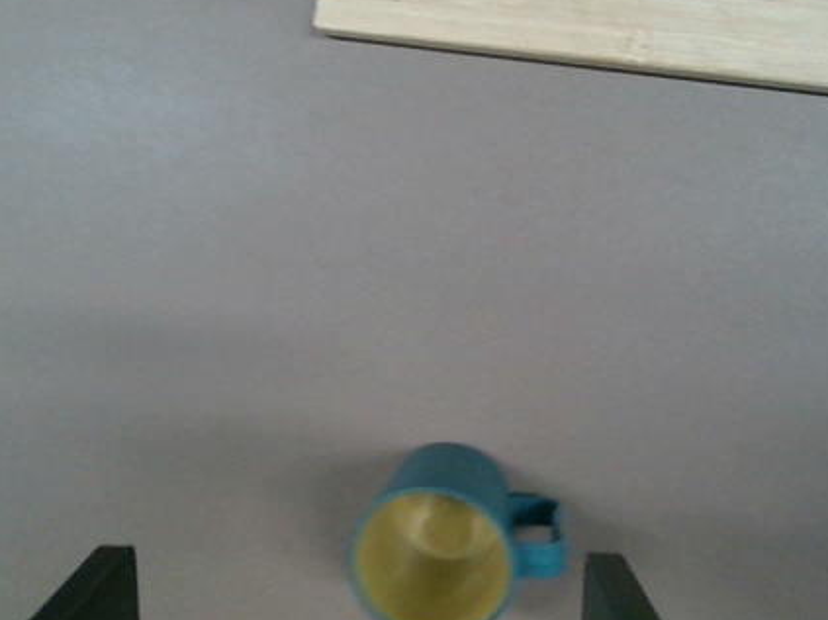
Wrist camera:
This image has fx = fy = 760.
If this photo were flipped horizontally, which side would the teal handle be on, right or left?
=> Left.
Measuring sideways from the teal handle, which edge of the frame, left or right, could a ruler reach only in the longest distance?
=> Left.
